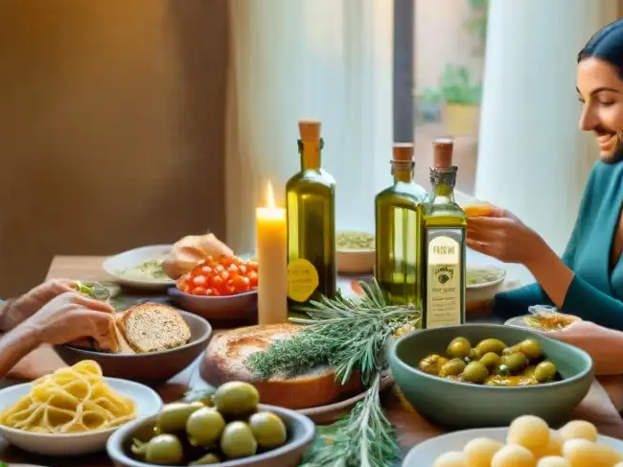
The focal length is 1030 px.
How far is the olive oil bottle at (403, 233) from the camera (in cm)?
192.7
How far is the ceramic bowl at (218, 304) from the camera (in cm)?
197.9
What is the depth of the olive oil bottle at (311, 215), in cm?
192.7
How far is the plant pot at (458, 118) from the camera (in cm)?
402.7
